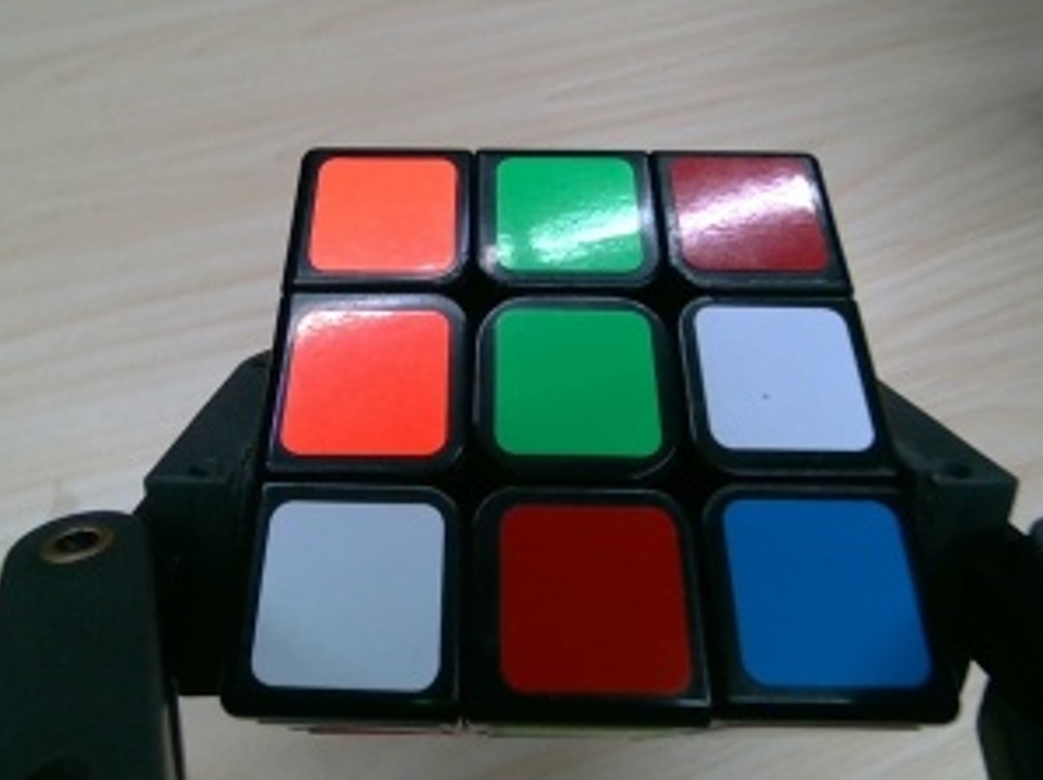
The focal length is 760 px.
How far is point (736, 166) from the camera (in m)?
0.091
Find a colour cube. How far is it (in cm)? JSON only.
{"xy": [586, 505], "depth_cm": 7.1}
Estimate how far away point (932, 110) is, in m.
0.276
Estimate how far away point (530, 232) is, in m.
0.087
